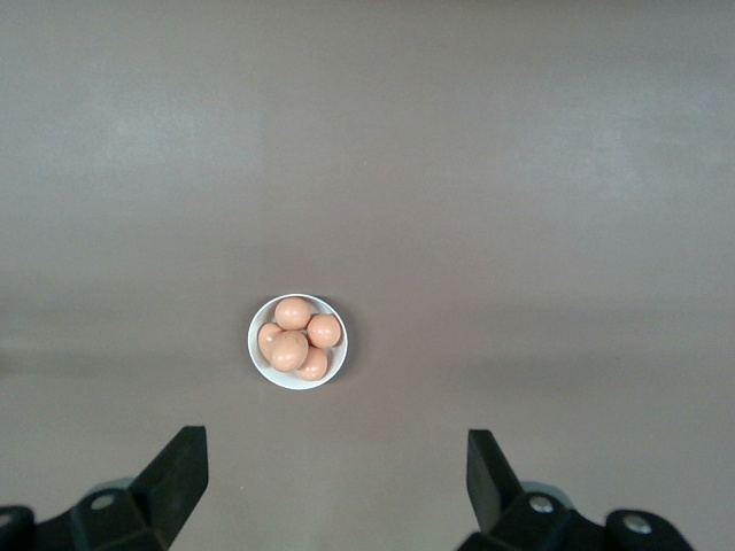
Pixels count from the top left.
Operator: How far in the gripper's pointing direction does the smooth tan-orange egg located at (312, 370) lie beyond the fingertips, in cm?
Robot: 35.9 centimetres
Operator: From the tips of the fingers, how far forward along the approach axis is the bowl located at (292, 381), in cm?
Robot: 37.8 centimetres
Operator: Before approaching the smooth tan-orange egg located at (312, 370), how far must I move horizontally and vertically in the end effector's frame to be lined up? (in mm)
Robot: left 54 millimetres, down 93 millimetres
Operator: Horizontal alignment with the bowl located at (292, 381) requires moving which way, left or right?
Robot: left
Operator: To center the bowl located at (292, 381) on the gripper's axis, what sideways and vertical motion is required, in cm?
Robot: left 8.2 centimetres, down 11.4 centimetres
